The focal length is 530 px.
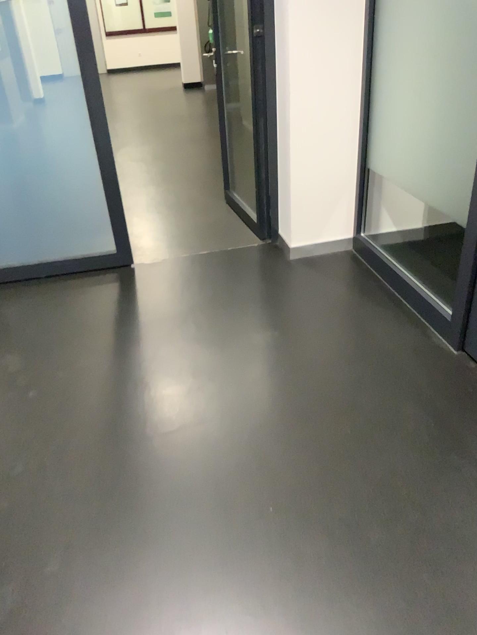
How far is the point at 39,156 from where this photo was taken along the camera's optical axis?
9.59ft

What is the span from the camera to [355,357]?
2311 millimetres

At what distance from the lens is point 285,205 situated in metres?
3.17

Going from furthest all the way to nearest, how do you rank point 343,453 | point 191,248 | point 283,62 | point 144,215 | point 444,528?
point 144,215 > point 191,248 > point 283,62 > point 343,453 > point 444,528

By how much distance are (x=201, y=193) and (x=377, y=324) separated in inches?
92.9

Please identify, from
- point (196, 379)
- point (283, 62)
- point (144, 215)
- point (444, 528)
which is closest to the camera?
point (444, 528)

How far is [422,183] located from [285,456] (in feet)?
4.45

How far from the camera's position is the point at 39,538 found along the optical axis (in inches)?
64.3

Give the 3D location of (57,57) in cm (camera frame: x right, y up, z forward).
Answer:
(-92, 129, 270)

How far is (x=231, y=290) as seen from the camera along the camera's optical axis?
9.55 feet

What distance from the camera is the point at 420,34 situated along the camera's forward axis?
2.23 m

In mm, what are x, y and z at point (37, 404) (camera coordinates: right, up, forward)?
(-824, -387, 2191)

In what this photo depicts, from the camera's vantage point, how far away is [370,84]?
2814 millimetres

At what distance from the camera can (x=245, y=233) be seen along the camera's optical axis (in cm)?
364

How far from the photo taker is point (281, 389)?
85.1 inches

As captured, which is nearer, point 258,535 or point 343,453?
point 258,535

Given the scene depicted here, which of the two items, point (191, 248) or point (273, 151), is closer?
point (273, 151)

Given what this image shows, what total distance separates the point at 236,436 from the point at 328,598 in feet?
2.17

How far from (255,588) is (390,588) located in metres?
0.36

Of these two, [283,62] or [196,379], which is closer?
[196,379]

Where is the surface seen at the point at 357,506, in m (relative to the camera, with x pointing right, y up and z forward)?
(0.37, -0.61, 1.65)

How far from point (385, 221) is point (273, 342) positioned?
129cm

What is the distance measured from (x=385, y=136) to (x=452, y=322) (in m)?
1.17
